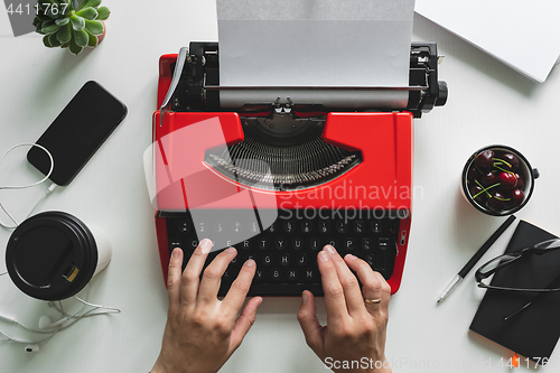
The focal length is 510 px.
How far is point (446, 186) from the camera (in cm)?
66.1
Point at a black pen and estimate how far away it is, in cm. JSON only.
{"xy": [476, 258], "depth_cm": 64.9}
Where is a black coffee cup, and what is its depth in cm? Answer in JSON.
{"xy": [55, 255], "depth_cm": 57.4}
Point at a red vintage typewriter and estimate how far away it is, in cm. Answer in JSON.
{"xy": [283, 175], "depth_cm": 59.8}
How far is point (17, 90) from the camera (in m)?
0.675
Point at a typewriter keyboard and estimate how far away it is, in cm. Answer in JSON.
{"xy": [287, 244], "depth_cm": 60.4}
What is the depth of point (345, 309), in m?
0.579
